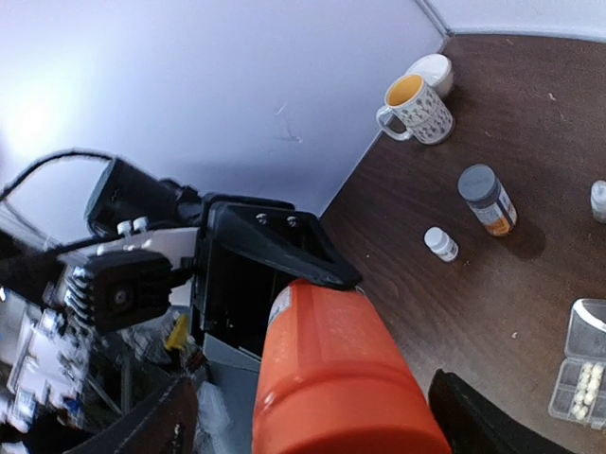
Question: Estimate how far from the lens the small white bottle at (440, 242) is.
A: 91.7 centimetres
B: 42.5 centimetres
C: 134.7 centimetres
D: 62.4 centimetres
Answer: B

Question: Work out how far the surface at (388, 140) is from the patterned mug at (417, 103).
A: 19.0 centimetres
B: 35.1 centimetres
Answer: A

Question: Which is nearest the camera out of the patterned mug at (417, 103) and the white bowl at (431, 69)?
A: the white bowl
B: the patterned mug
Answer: B

